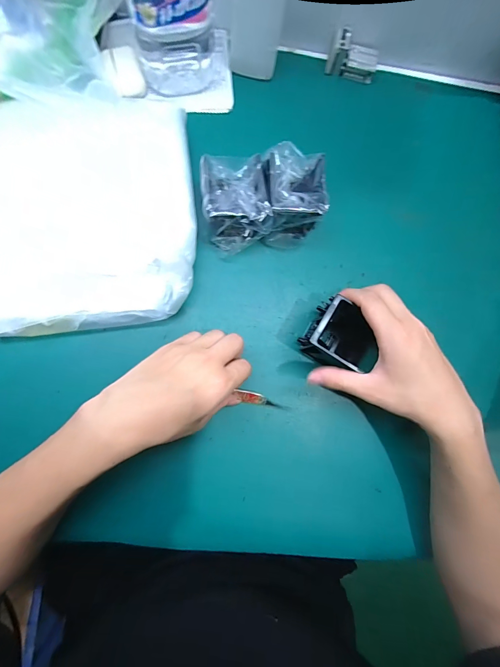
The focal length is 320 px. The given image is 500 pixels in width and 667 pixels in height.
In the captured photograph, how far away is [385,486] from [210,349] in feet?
0.848

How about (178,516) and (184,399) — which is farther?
(178,516)

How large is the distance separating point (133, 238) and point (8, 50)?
8.33 inches

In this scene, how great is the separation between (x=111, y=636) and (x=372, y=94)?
65.5cm

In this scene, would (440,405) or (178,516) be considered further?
(178,516)

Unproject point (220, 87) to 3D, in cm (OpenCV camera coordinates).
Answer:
(-3.6, -29.5, 38.4)

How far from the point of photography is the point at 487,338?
40.4 cm

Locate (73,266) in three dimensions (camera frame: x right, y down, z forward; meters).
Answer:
(-0.229, -0.087, 0.418)

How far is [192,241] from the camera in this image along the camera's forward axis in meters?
0.316

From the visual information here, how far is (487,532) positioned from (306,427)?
0.600 feet

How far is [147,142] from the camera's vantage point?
1.318 ft

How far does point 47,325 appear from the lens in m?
0.319

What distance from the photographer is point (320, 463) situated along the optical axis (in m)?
0.365

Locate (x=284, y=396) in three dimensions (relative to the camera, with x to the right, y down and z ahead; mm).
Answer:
(38, 70, 356)

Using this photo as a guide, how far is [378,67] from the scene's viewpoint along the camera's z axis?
392 mm

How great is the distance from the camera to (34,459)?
0.259m

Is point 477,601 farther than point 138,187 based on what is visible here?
No

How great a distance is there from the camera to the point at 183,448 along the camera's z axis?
0.333 m

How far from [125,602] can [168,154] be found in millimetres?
511

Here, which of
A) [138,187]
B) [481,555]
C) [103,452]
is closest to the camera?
[103,452]

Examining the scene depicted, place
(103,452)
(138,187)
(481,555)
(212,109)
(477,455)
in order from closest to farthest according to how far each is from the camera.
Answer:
1. (103,452)
2. (477,455)
3. (481,555)
4. (212,109)
5. (138,187)

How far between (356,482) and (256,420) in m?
0.137

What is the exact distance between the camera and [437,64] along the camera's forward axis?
389 mm
